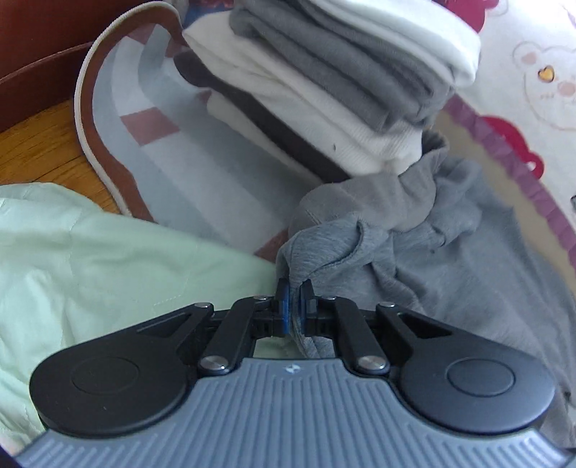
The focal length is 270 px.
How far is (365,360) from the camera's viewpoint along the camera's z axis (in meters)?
0.064

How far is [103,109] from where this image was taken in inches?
11.00

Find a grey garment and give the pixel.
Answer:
(450,252)

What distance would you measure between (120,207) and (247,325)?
0.756 feet

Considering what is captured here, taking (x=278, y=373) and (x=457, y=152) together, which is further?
(x=457, y=152)

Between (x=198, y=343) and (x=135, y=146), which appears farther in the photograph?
(x=135, y=146)

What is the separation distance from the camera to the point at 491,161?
43.9 cm

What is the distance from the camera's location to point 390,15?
138mm

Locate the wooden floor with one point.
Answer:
[40,148]

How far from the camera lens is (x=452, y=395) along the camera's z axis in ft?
0.154

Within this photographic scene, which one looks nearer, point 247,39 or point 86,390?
point 86,390

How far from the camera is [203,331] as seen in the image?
0.280 feet

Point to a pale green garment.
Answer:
[90,259]

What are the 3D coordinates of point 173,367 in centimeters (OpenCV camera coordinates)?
(-3.0, 3.3, 5.8)

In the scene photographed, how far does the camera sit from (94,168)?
242 millimetres

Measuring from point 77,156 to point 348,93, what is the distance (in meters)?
0.316

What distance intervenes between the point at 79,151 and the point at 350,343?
0.362m

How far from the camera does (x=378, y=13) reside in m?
0.140

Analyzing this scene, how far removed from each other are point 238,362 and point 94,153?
32.0cm

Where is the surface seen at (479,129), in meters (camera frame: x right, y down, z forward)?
(0.388, -0.227, 0.432)
